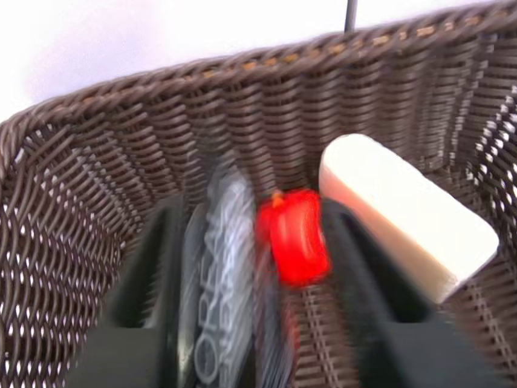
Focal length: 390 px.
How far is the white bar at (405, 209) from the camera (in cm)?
17.5
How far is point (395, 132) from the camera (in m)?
0.223
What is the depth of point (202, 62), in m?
0.193
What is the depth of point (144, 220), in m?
0.252
